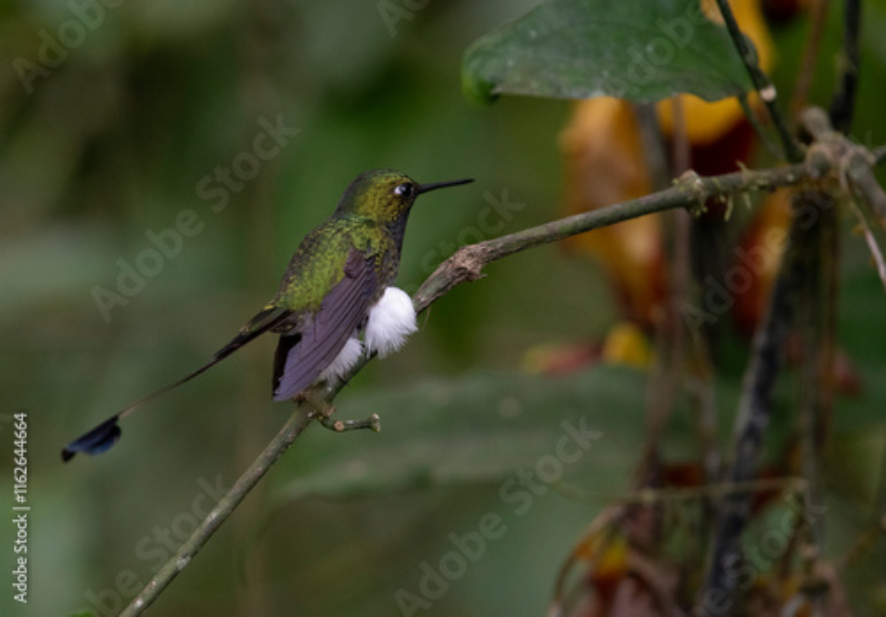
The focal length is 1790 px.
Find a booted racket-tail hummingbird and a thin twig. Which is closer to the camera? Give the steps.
Booted racket-tail hummingbird: at (325, 296), depth: about 42.9 cm
Thin twig: at (755, 417), depth: about 52.0 cm
Comparison: 42.9 < 52.0
Closer to the camera: booted racket-tail hummingbird
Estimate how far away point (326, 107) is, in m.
0.697
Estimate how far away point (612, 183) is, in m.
0.594
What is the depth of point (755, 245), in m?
0.585
